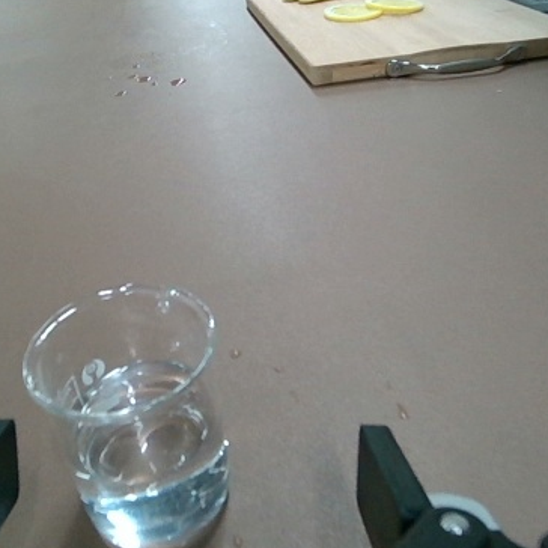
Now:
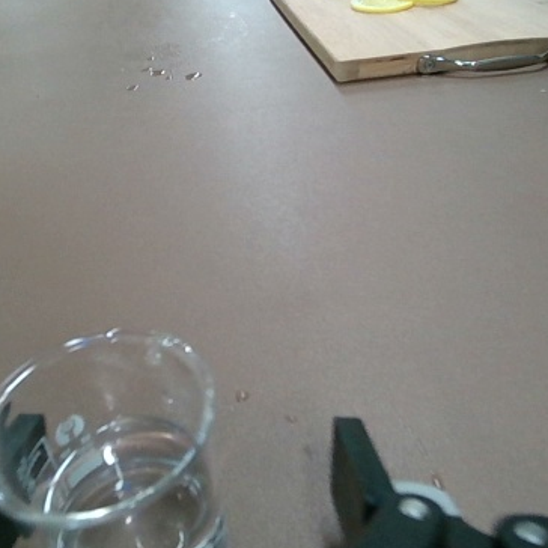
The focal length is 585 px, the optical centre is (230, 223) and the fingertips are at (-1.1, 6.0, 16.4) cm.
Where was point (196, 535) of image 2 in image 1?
[199, 456]
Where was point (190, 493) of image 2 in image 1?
[194, 423]
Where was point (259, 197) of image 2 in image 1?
[244, 189]
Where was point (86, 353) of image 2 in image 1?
[105, 304]
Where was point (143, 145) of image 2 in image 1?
[134, 145]
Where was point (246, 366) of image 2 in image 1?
[237, 329]
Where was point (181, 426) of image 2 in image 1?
[187, 365]
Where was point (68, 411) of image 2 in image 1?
[92, 356]
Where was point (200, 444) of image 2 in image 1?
[201, 368]
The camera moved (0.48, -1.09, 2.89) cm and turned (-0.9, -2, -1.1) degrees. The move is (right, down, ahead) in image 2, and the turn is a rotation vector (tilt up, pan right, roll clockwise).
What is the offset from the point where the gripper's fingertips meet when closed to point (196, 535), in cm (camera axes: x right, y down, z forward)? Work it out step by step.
In image 1: (199, 456)
Lens distortion: small
Corrected for the turn = (199, 456) rotated by (0.9, 2, 1.1) degrees = (215, 445)
Disparity in y = 445 - 535 = -90 px
Pixels from centre = 445 - 223 = 222 px
Depth = (focal length * move down - pixels from centre * move ahead) / disparity = (585 * (-1.09) - 222 * 2.89) / (-90) = (-637.65 - 641.58) / (-90) = -1279.23 / (-90) = 14.2 cm
Right of the camera = (x - centre x) * depth / focal length = (196 - 230) * 14.2 / 585 = -0.8 cm
Down from the camera = (y - centre y) * depth / focal length = (535 - 223) * 14.2 / 585 = 7.6 cm
Offset = (right, down, depth) - fingertips = (-0.8, 7.6, 14.2) - (-1.1, 6.0, 16.4) = (0.3, 1.6, -2.2) cm
Between the fingers? maybe
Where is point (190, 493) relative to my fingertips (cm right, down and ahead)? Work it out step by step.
In image 1: (194, 423)
Lens distortion: small
Corrected for the turn = (194, 423) rotated by (0.9, 2, 1.1) degrees = (211, 412)
Disparity in y = 412 - 493 = -81 px
Pixels from centre = 412 - 223 = 189 px
Depth = (focal length * move down - pixels from centre * move ahead) / disparity = (585 * (-1.09) - 189 * 2.89) / (-81) = (-637.65 - 546.21) / (-81) = -1183.86 / (-81) = 14.6 cm
Right of the camera = (x - centre x) * depth / focal length = (190 - 230) * 14.6 / 585 = -1.0 cm
Down from the camera = (y - centre y) * depth / focal length = (493 - 223) * 14.6 / 585 = 6.7 cm
Offset = (right, down, depth) - fingertips = (-1.0, 6.7, 14.6) - (-1.1, 6.0, 16.4) = (0.1, 0.7, -1.8) cm
Between the fingers? yes
